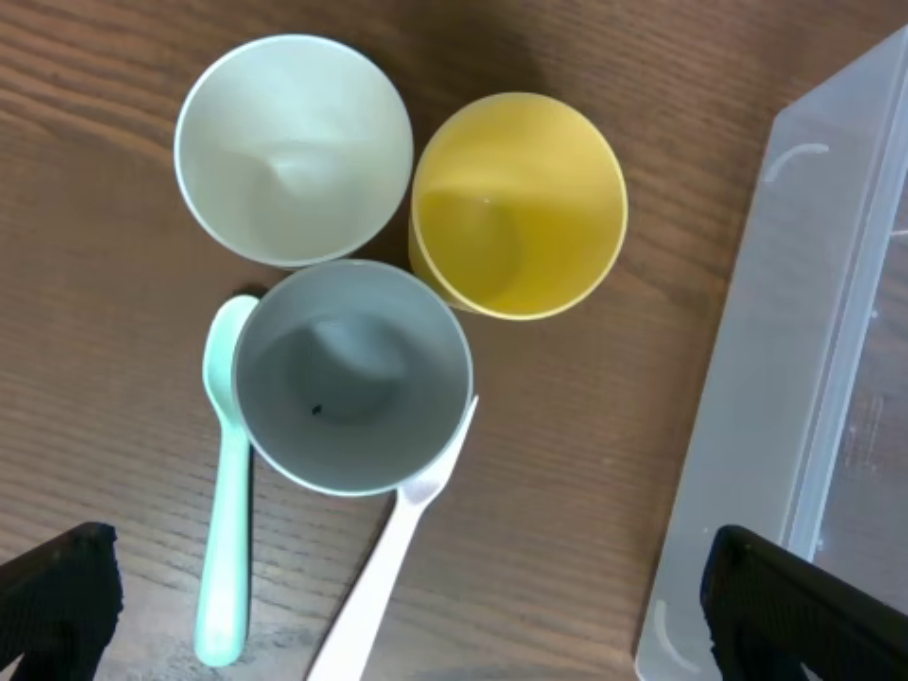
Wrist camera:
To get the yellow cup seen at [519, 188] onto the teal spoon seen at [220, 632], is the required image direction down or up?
down
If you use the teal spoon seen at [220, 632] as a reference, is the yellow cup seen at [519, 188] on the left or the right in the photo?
right
